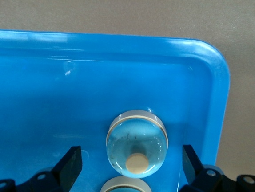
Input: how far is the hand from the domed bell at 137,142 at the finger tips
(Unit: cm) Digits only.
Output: 1.7
